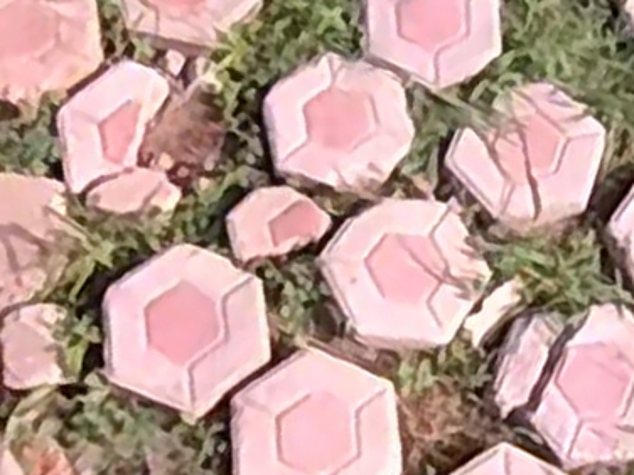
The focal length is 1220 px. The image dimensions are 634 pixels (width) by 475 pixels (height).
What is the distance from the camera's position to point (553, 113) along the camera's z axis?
1659 mm

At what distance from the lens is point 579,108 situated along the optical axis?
1663 millimetres

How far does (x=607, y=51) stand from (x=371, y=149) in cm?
37.0

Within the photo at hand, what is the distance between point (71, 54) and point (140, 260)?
323 millimetres

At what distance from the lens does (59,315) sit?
1587 millimetres

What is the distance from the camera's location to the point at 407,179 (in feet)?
5.41

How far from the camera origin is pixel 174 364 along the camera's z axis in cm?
154.4

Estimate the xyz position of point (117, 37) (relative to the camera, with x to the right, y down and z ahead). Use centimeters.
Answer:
(-27.6, -27.9, 172.9)

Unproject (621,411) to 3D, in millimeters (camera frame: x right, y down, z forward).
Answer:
(375, 216, 1492)

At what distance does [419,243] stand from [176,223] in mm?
319

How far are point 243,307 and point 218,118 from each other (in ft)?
0.98

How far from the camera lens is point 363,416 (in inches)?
59.22

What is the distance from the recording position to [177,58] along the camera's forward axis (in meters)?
1.73

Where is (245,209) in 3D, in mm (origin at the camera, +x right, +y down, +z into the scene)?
(-93, -37, 1639)

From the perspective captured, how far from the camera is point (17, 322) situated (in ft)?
5.21

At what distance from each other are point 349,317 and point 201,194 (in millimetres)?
267

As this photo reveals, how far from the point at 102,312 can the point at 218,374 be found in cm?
16.9

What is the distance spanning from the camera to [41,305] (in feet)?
5.21
